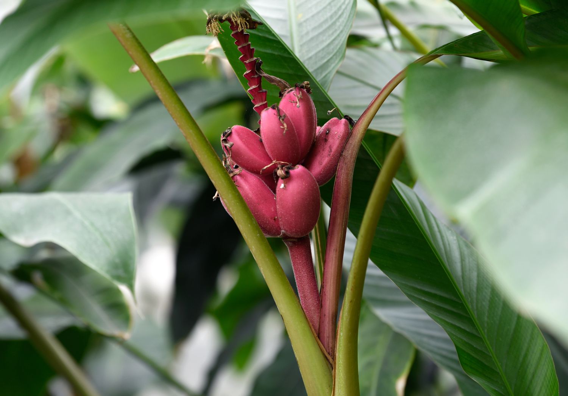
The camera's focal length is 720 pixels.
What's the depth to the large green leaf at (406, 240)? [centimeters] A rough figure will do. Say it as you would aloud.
seventy-one centimetres

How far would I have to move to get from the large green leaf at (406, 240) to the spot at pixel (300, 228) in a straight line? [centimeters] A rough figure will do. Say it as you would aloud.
fourteen centimetres

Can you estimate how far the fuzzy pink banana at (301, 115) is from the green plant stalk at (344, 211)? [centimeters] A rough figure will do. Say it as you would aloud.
ten centimetres

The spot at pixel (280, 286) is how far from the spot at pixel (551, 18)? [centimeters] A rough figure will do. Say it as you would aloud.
thirty-four centimetres

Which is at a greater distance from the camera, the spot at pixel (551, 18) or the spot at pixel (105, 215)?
the spot at pixel (105, 215)

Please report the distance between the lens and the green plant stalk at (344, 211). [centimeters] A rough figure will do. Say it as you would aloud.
sixty-two centimetres

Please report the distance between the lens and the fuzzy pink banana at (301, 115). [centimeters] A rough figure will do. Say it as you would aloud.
sixty-six centimetres

